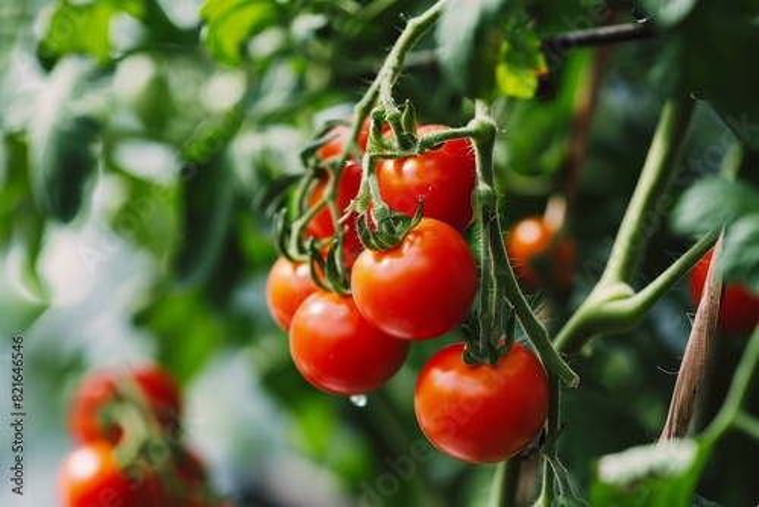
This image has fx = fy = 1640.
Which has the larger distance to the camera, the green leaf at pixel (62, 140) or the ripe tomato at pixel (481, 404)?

green leaf

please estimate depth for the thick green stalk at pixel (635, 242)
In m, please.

0.572

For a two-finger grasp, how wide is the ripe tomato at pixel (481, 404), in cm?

4.1

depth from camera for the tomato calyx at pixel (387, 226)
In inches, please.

19.8

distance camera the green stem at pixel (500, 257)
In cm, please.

49.0

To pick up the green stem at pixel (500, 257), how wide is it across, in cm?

0.6

